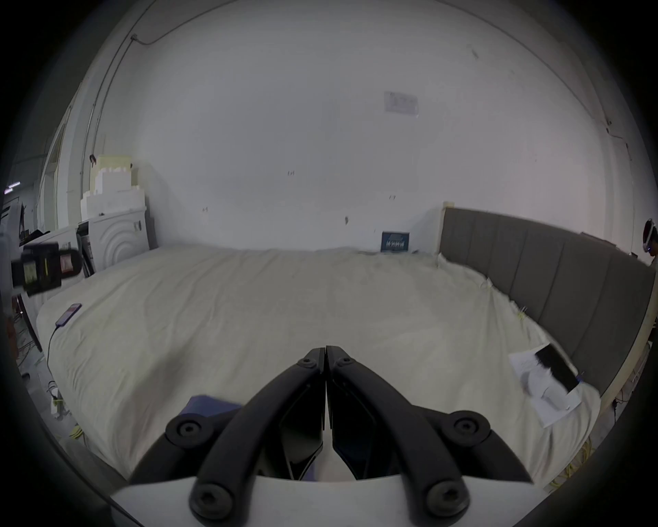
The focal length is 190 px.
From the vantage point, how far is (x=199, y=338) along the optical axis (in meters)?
0.366

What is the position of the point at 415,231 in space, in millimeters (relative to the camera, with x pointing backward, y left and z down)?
(-1150, -549, -210)

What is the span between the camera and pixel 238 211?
1.163 m

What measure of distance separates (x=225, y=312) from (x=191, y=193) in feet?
3.850

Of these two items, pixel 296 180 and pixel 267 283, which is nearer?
pixel 267 283

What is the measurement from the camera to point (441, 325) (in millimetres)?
422

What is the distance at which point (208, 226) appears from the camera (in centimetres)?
120.1

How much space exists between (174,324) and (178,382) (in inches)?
7.91

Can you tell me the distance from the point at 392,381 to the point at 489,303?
16.92 inches

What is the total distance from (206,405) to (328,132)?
1285mm

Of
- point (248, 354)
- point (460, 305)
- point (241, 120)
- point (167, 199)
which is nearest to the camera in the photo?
point (248, 354)

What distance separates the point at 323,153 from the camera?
1034 mm

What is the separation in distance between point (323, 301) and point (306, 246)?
2.311 ft

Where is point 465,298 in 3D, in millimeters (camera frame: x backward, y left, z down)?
(-523, -440, 110)

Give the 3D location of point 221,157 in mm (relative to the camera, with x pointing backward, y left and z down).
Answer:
(-1048, 720, -710)

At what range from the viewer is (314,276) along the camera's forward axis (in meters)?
0.733

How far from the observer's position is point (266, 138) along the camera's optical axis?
1010mm

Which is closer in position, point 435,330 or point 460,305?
point 435,330

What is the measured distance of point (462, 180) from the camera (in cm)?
101.9

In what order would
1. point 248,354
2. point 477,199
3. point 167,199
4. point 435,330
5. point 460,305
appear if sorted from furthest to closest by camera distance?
point 167,199
point 477,199
point 460,305
point 435,330
point 248,354

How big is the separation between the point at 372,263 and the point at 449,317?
1.555 feet

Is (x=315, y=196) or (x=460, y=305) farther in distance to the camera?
(x=315, y=196)

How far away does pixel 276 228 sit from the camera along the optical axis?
1.187 metres
